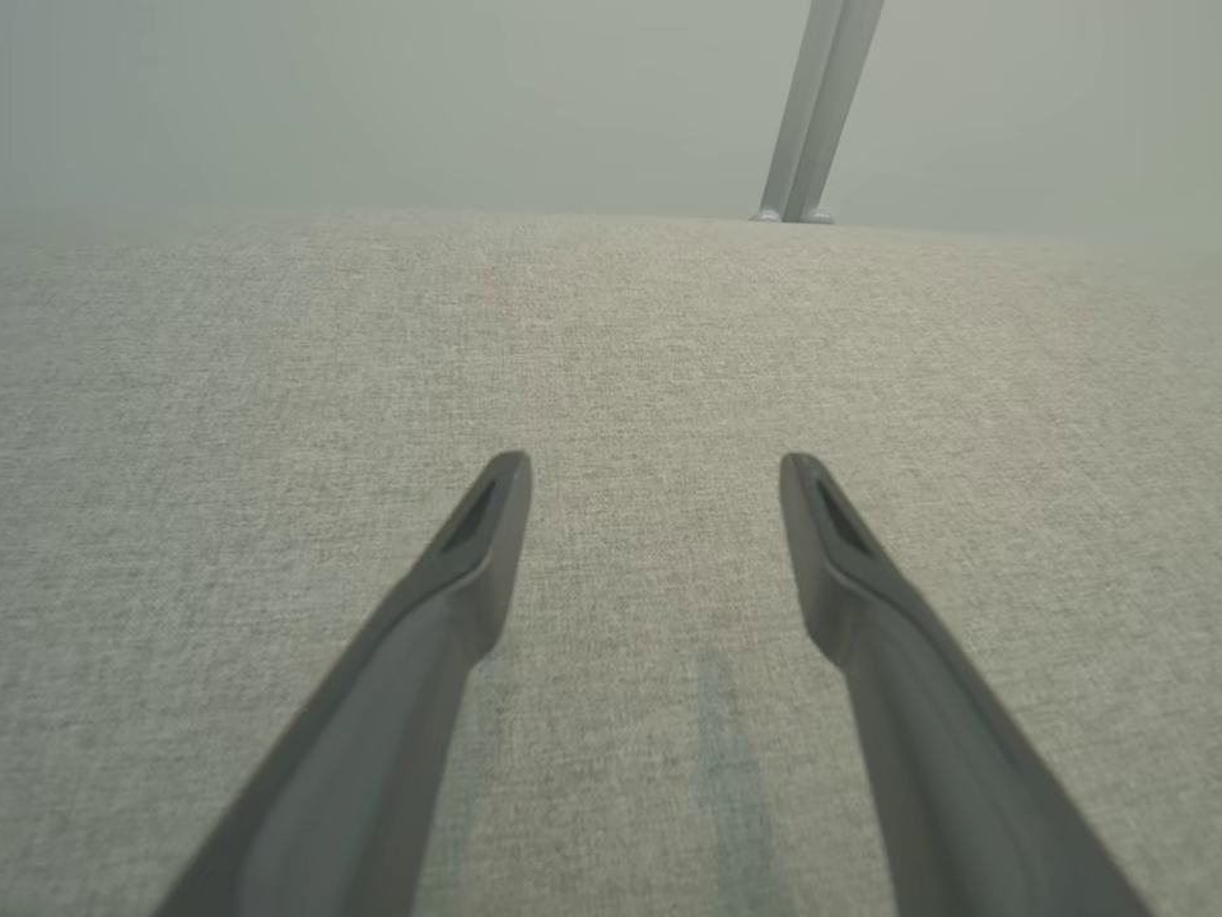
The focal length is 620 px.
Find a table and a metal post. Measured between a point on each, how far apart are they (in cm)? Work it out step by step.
Table: pixel (203, 319), depth ≈ 20.2 cm
Metal post: pixel (822, 110), depth ≈ 55.4 cm
Offset across the image ≈ 40.2 cm
Depth offset = 55.4 − 20.2 = 35.2 cm
Distance = √(offset across the image² + depth offset²) = √(40.2² + 35.2²) = 53.4 cm
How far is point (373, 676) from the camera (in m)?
0.068
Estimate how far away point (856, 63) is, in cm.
53.0
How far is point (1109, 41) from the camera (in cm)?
55.3
